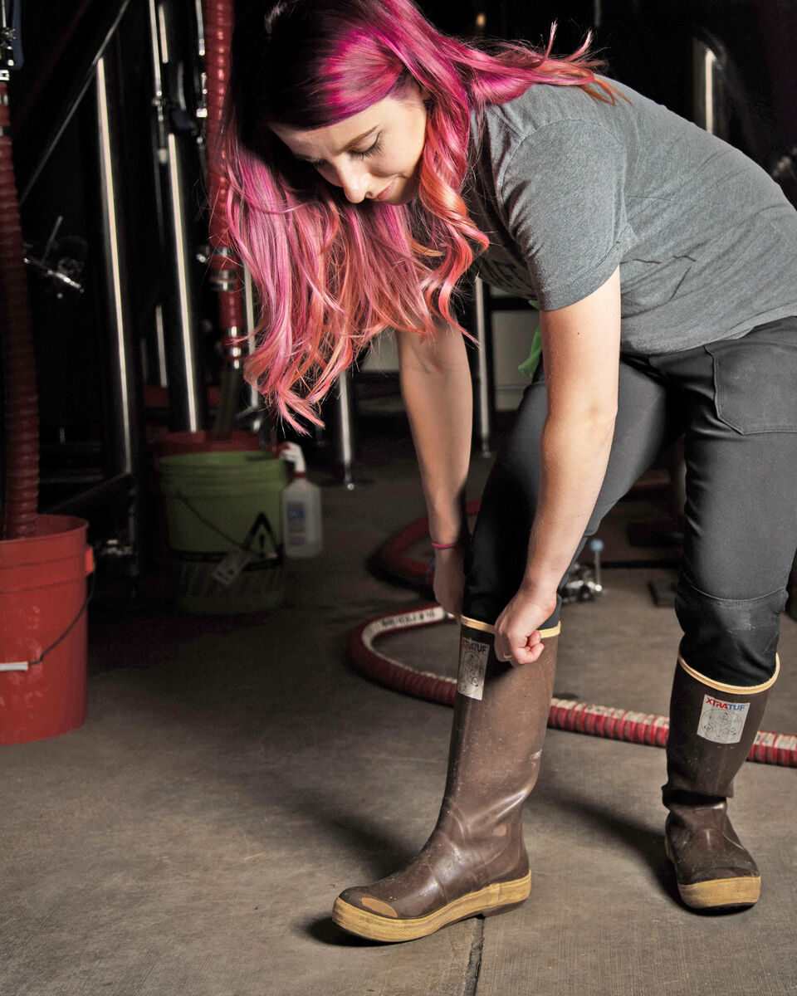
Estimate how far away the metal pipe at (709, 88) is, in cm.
253.7
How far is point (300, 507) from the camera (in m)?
3.432
